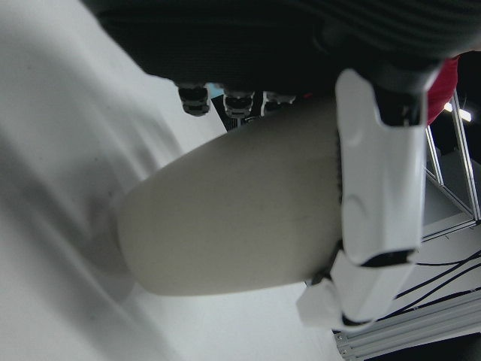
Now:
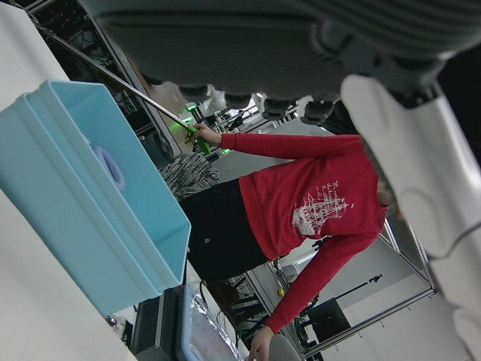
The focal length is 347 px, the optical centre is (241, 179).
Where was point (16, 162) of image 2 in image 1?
out of view
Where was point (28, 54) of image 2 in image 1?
out of view
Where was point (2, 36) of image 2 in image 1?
out of view
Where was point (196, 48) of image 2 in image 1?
on the gripper
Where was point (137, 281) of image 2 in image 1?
hidden
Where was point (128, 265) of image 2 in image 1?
hidden
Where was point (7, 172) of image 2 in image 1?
out of view
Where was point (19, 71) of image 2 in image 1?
out of view
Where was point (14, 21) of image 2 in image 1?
out of view
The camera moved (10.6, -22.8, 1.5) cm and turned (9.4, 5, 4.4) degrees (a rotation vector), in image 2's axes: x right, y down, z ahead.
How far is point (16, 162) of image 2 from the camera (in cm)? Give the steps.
In image 1: out of view, so can't triangulate
Estimated depth ≈ 44.4 cm
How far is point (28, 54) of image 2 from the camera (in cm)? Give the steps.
In image 1: out of view, so can't triangulate
Estimated depth ≈ 69.7 cm
